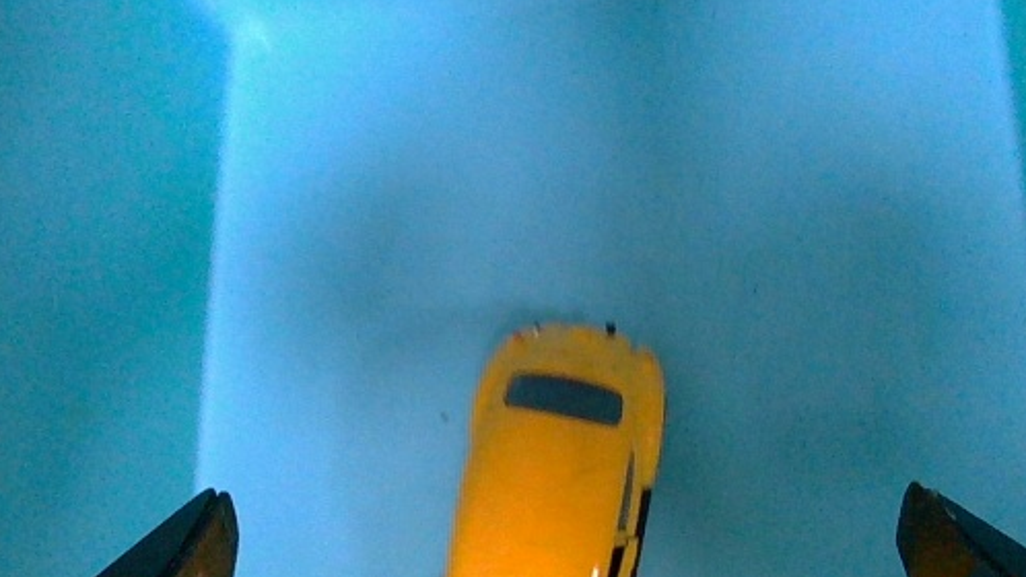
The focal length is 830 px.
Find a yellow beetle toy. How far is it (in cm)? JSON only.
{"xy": [544, 549], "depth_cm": 17.2}
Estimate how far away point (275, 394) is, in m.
0.233
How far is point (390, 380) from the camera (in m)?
0.227
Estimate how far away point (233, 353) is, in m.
0.237
